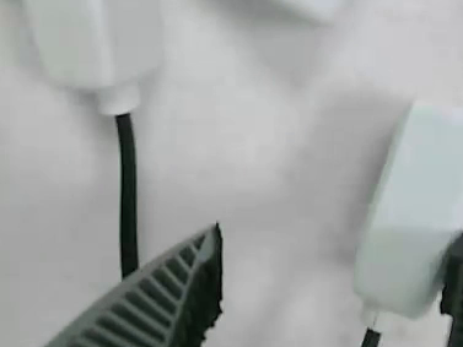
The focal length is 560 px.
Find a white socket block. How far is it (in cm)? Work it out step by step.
Pixel: (421, 194)
Edges: (377, 332), (457, 109)
Apparent size = √((457 - 377)² + (332 - 109)²) = 237 px
True size ≈ 5.7 cm
Distance from the camera = focal length × true size / apparent size = 560 × 5.7 / 237 = 13.5 cm
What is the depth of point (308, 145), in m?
0.135
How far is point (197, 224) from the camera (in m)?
0.144
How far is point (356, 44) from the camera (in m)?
0.125
